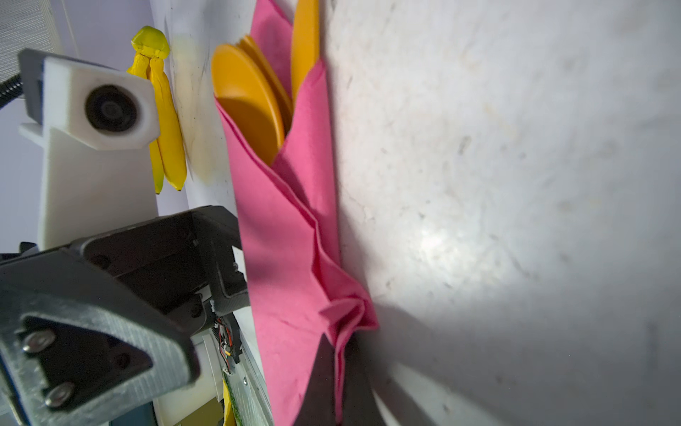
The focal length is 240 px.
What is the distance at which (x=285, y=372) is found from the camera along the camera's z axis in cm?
11.6

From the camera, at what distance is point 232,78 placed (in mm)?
92

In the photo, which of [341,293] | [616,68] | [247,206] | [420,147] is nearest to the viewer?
[616,68]

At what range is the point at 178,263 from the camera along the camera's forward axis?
14.6cm

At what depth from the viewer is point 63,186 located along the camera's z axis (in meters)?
0.11

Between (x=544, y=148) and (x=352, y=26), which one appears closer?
(x=544, y=148)

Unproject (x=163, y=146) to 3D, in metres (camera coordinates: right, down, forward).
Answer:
(-0.281, -0.091, 0.390)

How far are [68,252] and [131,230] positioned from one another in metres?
0.03

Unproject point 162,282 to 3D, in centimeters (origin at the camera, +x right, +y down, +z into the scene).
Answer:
(-10.0, 4.1, 13.8)

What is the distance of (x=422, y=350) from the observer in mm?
69

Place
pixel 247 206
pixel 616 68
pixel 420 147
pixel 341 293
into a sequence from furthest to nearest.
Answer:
pixel 247 206, pixel 341 293, pixel 420 147, pixel 616 68

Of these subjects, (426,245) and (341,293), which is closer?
(426,245)

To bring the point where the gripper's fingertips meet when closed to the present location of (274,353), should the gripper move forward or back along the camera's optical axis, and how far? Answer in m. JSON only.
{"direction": "forward", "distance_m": 0.023}

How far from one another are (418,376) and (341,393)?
24 mm

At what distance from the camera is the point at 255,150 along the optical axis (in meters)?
0.09

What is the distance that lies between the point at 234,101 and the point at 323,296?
8.0 cm

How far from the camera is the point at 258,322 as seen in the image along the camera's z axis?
0.399ft

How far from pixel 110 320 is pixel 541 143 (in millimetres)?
121

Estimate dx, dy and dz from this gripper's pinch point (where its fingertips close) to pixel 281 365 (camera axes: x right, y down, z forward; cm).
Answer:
(-2.5, 2.2, 2.1)

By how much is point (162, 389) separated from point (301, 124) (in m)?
0.09

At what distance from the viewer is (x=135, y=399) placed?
82mm

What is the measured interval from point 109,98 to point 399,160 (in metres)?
0.13

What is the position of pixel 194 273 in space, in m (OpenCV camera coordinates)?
(-0.092, 0.041, 0.155)

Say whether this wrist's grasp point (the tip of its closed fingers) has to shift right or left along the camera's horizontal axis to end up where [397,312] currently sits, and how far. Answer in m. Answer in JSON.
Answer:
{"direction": "right", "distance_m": 0.020}

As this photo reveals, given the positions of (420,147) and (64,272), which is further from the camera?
(64,272)

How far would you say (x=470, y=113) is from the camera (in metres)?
0.05

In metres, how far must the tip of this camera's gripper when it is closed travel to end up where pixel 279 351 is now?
0.04
